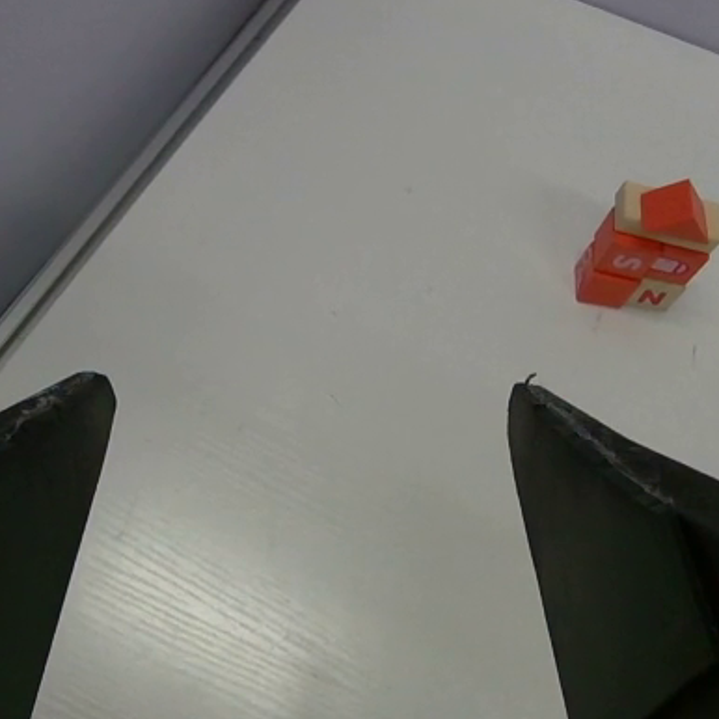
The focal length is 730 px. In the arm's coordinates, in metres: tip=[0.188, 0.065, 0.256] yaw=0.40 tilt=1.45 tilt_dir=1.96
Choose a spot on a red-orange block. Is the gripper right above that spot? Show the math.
Red-orange block: at (598, 287)
Spot straight below the gripper: (258, 615)
Error right in the image: about 0.200 m
Error up in the image: about 0.196 m
Image right, in the arm's axes = (cos(yaw), sin(yaw)) = (cos(0.40), sin(0.40)) = (0.921, 0.389)
Image up, in the arm's axes = (-sin(yaw), cos(yaw)) = (-0.389, 0.921)
Move = error right * image right + error up * image up = 0.200 * (0.921, 0.389) + 0.196 * (-0.389, 0.921) = (0.108, 0.258) m
Goal = tip + move = (0.188, 0.065) + (0.108, 0.258) = (0.296, 0.323) m
Distance to move = sqrt(0.108^2 + 0.258^2) = 0.280 m
Lined up (within 0.02 m)? 0.280 >= 0.02, so no
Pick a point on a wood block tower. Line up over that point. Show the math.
Wood block tower: at (652, 244)
Spot straight below the gripper: (258, 615)
Error right in the image: about 0.215 m
Error up in the image: about 0.199 m
Image right, in the arm's axes = (cos(yaw), sin(yaw)) = (cos(0.40), sin(0.40)) = (0.921, 0.389)
Image up, in the arm's axes = (-sin(yaw), cos(yaw)) = (-0.389, 0.921)
Move = error right * image right + error up * image up = 0.215 * (0.921, 0.389) + 0.199 * (-0.389, 0.921) = (0.121, 0.267) m
Goal = tip + move = (0.188, 0.065) + (0.121, 0.267) = (0.309, 0.332) m
Distance to move = sqrt(0.121^2 + 0.267^2) = 0.293 m
Lined up before moving (within 0.02 m)? 0.293 >= 0.02, so no
